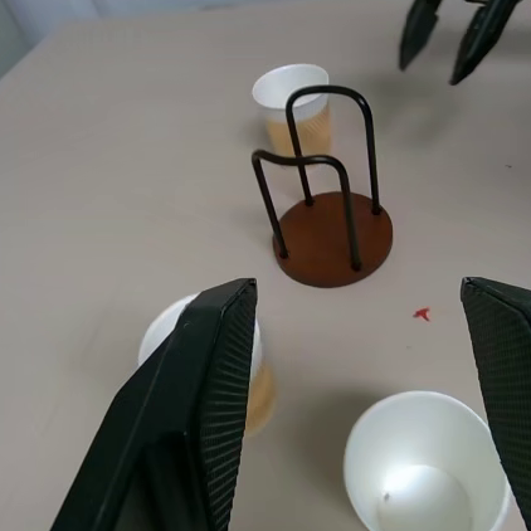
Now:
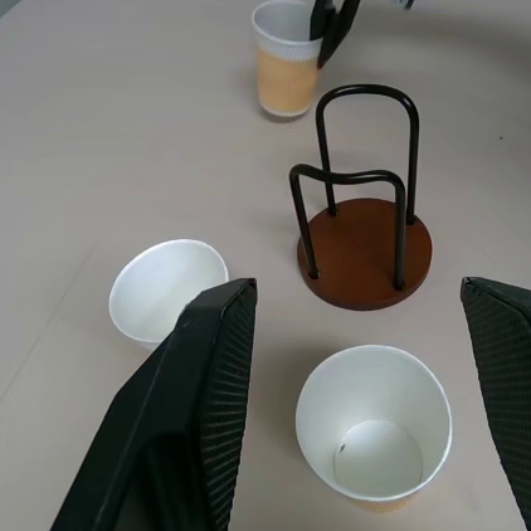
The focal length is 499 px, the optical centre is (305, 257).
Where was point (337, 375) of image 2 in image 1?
[381, 424]
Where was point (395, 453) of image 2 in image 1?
[443, 500]
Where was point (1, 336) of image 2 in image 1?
[24, 401]
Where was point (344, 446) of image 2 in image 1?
[388, 493]
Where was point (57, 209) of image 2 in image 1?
[72, 265]
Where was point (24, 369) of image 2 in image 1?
[50, 434]
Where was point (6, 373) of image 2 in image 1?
[32, 439]
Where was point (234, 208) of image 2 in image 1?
[251, 254]
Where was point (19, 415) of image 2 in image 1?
[48, 484]
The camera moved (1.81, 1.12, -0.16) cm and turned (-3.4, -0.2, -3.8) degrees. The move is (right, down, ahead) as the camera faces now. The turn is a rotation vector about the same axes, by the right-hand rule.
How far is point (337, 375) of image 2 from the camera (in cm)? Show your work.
Match in image 1: (381, 424)
Lens distortion: small
Without the rotation = (381, 424) rotated by (3.4, 0.2, 3.8) degrees = (371, 396)
Parallax in x = 371 - 337 = 34 px
Pixels from centre = 371 - 305 = 66 px
Depth = (focal length · move right - pixels from centre · move ahead) / parallax = (499 · 1.81 - 66 · (-0.16)) / 34 = (903.19 - (-10.56)) / 34 = 913.75 / 34 = 26.9 cm
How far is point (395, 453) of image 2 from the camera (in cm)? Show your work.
Match in image 1: (443, 500)
Lens distortion: small
Without the rotation = (443, 500) rotated by (3.4, 0.2, 3.8) degrees = (426, 473)
Parallax in x = 426 - 395 = 31 px
Pixels from centre = 426 - 305 = 121 px
Depth = (focal length · move right - pixels from centre · move ahead) / parallax = (499 · 1.81 - 121 · (-0.16)) / 31 = (903.19 - (-19.36)) / 31 = 922.55 / 31 = 29.8 cm
